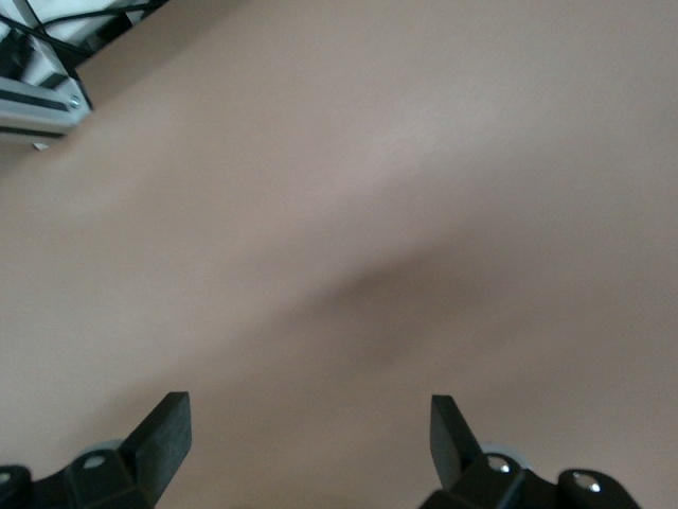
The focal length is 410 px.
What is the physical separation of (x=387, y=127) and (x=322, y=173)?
0.228 feet

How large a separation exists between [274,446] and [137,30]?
16.98 inches

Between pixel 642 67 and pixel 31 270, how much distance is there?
60.6 centimetres

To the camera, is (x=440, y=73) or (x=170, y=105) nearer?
(x=440, y=73)

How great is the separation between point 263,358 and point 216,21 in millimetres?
319

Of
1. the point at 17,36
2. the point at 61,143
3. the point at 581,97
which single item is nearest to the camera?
the point at 581,97

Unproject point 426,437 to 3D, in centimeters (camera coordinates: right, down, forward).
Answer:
(8.4, 18.0, 40.6)

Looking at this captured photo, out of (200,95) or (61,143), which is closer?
(200,95)

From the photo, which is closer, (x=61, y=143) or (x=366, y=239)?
(x=366, y=239)

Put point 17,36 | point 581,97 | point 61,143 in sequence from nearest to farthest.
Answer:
point 581,97 → point 17,36 → point 61,143

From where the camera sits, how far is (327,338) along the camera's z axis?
402 mm

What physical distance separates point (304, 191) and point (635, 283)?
0.300m

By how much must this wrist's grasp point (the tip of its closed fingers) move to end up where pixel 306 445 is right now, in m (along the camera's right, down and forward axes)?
(-0.026, 0.139, 0.264)

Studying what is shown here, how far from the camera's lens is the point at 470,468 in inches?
4.13

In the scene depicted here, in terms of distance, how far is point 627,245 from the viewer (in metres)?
0.344

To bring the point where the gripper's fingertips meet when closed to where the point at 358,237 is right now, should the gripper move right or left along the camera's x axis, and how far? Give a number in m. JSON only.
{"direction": "right", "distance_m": 0.026}

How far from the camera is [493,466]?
0.103m

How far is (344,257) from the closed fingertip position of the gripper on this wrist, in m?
0.228

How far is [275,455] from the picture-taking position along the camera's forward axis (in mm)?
436

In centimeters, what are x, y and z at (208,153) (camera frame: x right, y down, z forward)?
(-12.6, -9.7, 38.5)

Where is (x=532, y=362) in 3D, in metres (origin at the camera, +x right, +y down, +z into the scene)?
(0.176, 0.098, 0.375)

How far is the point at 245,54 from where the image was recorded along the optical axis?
0.363 meters

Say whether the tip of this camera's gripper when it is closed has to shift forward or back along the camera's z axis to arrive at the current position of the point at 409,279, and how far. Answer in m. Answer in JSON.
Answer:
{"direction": "forward", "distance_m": 0.214}

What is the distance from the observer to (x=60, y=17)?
36.5cm

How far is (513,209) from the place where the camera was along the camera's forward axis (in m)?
0.353

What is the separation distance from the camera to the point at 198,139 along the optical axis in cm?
38.4

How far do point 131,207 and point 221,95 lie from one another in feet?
0.472
